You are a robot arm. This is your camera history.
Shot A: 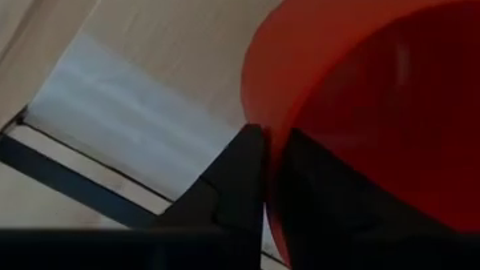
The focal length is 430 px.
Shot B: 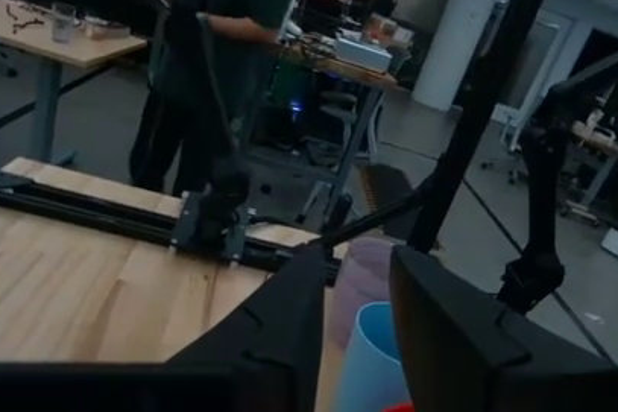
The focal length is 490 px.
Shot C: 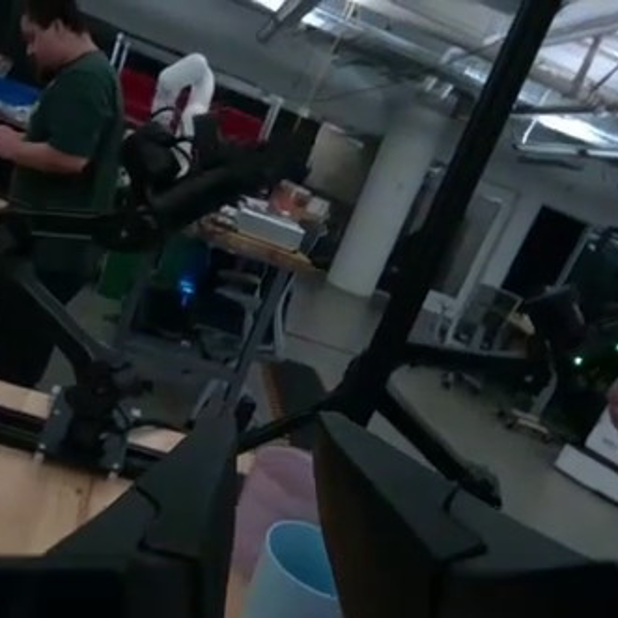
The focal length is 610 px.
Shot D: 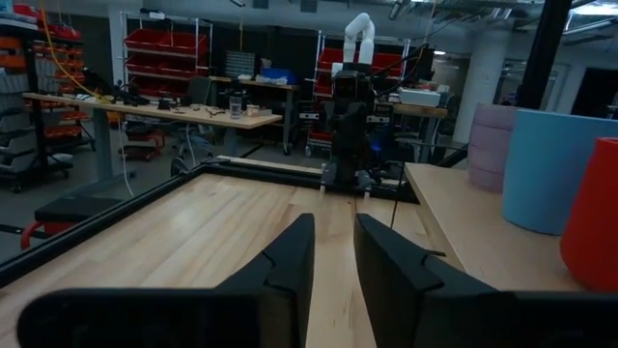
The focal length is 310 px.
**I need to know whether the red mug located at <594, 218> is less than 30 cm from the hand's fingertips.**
yes

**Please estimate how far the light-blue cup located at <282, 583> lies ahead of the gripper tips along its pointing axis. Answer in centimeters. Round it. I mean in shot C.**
approximately 22 cm

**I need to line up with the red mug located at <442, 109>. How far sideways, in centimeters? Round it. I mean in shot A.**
right 6 cm

